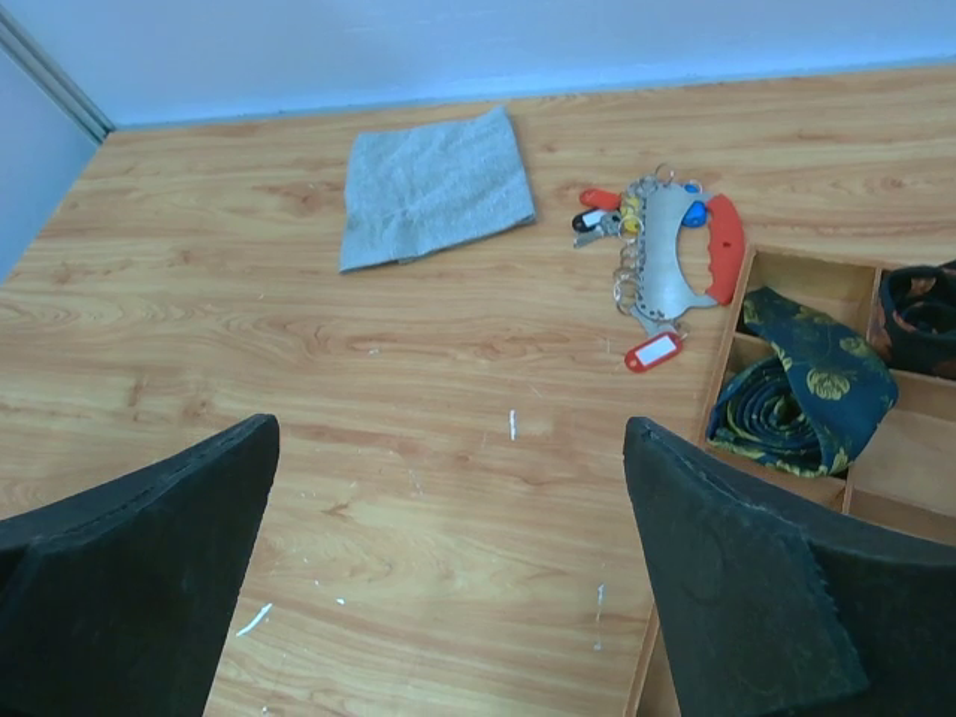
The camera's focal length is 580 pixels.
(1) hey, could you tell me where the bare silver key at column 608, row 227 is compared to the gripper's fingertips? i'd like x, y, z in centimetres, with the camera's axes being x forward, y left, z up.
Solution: (39.5, -13.3, 13.9)
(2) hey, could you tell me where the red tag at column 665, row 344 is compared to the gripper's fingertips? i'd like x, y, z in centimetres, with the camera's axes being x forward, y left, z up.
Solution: (31.9, -16.1, 2.8)
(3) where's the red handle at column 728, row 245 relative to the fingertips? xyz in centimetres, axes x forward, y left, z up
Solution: (35.0, -22.6, 11.4)
